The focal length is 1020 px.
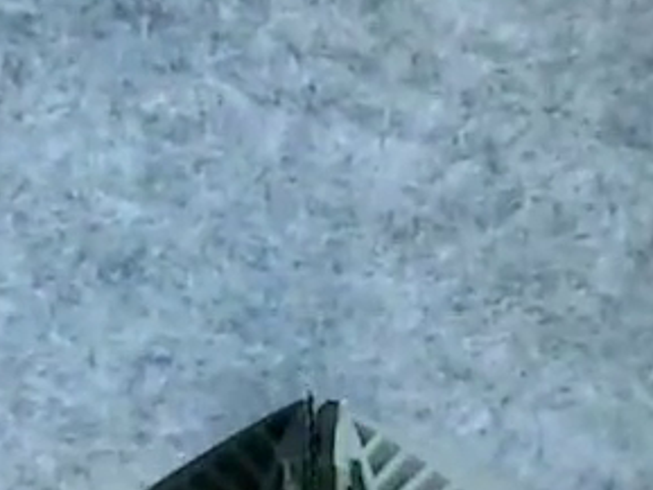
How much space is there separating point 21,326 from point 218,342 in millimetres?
22

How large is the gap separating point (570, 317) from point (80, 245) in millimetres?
56

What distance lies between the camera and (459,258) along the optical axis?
0.373ft

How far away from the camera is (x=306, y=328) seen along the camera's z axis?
4.58 inches

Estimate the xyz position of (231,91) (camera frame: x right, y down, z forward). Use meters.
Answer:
(-0.010, -0.017, 0.111)

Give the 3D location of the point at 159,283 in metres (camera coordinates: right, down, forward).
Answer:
(-0.019, 0.004, 0.116)

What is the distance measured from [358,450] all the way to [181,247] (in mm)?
30

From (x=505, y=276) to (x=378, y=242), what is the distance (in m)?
0.015

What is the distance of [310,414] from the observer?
11.8 centimetres

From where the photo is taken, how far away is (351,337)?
116 mm

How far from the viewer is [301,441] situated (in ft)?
0.378

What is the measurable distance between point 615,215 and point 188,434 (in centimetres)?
5.5

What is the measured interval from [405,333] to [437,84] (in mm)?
28

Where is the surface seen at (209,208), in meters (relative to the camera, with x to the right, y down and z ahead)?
(-0.013, -0.004, 0.114)

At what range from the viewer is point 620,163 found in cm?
11.1

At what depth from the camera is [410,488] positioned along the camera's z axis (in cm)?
10.3

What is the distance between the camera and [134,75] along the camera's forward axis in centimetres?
11.1

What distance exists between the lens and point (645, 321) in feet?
0.375
